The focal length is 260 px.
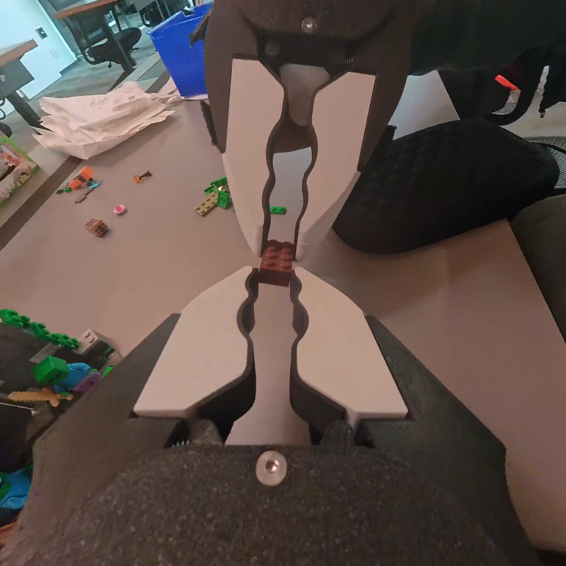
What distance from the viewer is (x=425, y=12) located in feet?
0.562

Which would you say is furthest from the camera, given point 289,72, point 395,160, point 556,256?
point 395,160

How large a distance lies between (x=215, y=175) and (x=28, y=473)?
320mm

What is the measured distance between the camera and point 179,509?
0.138 ft

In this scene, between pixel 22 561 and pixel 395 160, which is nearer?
pixel 22 561

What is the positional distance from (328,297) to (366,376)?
3.8cm

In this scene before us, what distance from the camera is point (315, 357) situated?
3.04 inches

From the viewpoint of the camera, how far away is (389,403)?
0.065 meters

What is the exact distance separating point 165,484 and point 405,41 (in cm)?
17.8

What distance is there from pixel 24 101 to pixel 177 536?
8.413 ft

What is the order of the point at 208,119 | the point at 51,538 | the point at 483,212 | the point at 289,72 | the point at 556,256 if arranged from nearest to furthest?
the point at 51,538
the point at 289,72
the point at 556,256
the point at 483,212
the point at 208,119

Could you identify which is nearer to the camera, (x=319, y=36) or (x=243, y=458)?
(x=243, y=458)

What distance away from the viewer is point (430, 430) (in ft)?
0.195

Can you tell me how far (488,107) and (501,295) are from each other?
973 mm

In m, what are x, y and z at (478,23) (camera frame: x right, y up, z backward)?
(0.131, 0.174, -0.184)

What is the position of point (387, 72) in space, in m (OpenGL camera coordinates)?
(0.047, 0.095, -0.122)

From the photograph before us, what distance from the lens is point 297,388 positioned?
7.0 centimetres

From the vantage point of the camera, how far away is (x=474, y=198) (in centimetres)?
20.5

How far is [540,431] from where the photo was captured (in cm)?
13.4

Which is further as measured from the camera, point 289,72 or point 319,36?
point 289,72

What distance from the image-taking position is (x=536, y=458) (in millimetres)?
128

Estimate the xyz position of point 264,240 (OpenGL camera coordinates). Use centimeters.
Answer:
(-1.1, 2.3, -14.3)

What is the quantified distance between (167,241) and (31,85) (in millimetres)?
5777
